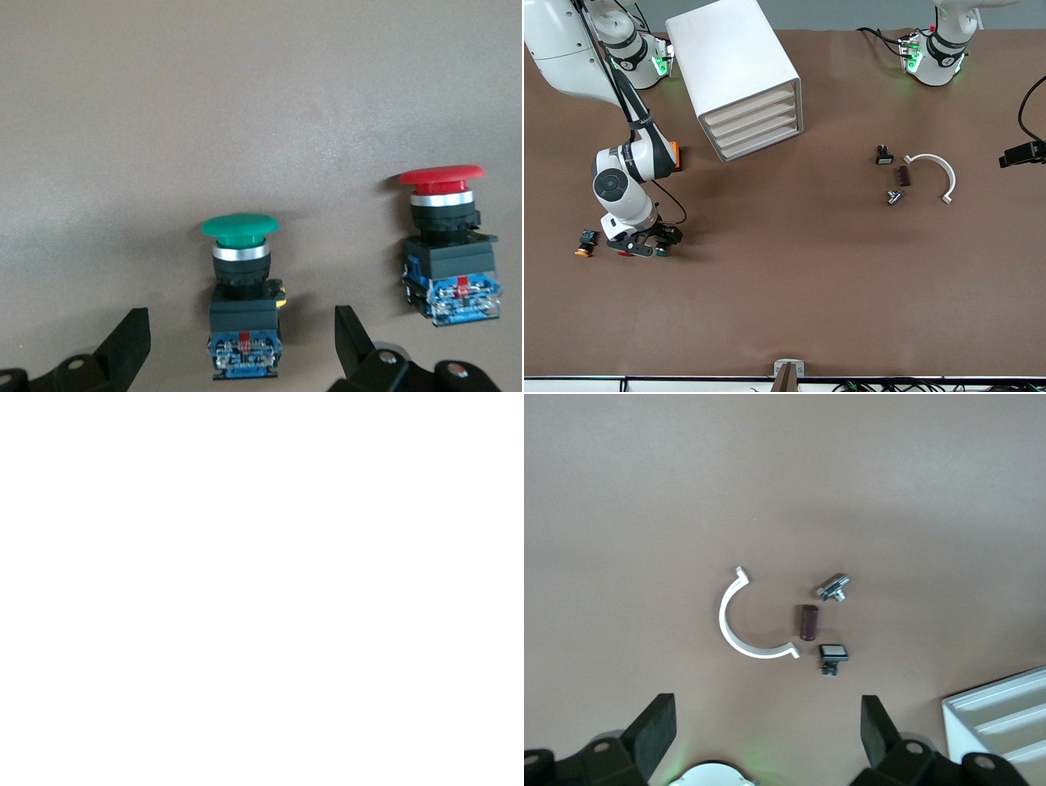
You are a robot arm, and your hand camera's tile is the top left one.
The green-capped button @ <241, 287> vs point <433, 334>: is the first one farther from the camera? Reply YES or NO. NO
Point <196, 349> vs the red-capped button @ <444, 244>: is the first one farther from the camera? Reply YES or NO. YES
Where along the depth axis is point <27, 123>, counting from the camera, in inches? Depth: 6.9 inches.
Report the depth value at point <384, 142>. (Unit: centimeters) Estimated at 17.8 centimeters.
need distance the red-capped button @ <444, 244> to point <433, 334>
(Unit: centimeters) About 6.3 centimeters apart.
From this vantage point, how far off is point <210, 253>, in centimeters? 17.9 centimeters, roughly.
